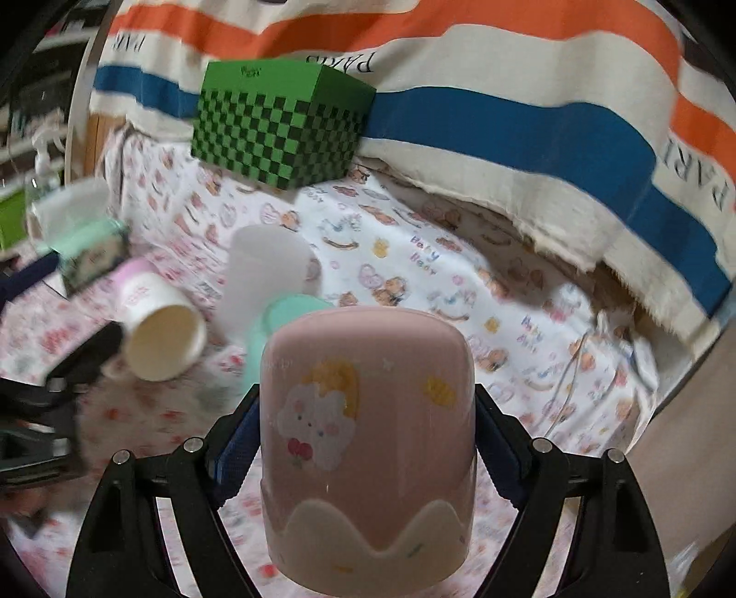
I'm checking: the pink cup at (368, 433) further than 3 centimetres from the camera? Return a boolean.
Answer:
true
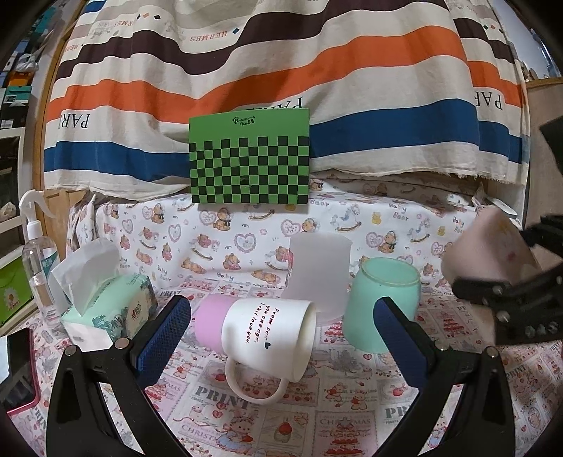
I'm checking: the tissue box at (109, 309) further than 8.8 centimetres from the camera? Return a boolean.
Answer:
true
